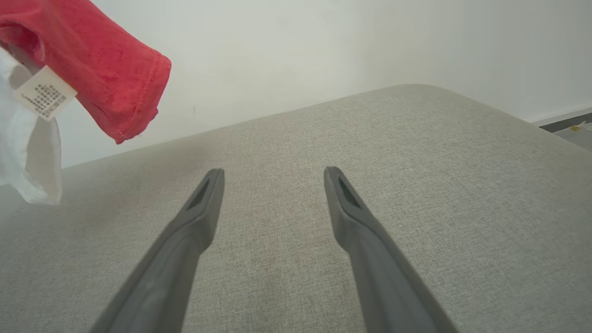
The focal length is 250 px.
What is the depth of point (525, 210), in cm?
18.5
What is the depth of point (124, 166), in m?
0.369
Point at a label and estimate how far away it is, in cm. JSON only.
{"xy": [45, 93], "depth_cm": 17.3}
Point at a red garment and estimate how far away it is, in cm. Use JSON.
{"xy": [47, 20], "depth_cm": 16.3}
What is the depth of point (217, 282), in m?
0.185
